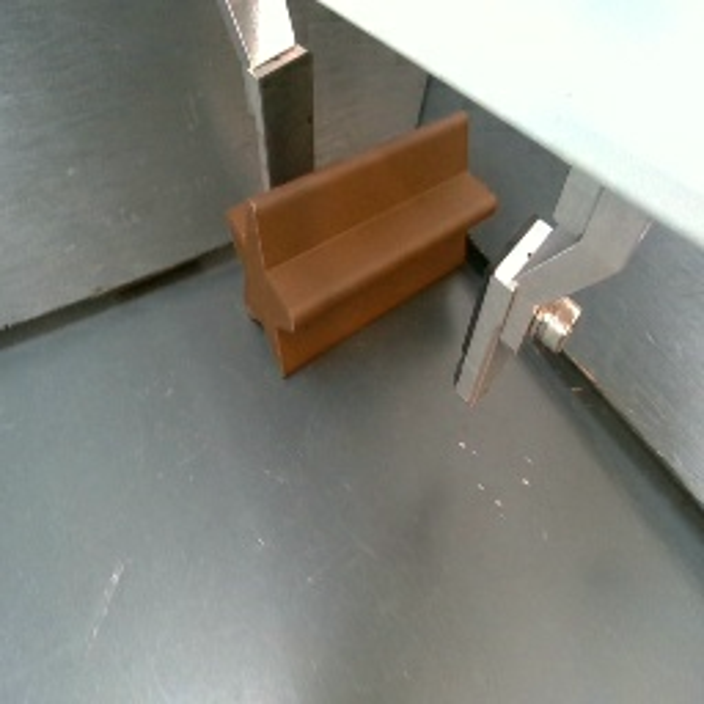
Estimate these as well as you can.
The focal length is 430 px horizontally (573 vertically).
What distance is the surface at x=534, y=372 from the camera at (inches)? 7.1in
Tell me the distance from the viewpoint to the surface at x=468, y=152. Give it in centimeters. 21.3cm
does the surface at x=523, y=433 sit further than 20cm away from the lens no
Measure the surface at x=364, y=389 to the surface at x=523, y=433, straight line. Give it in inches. 2.5in
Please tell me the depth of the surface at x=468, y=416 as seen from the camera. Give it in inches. 6.6in
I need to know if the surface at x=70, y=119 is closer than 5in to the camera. no
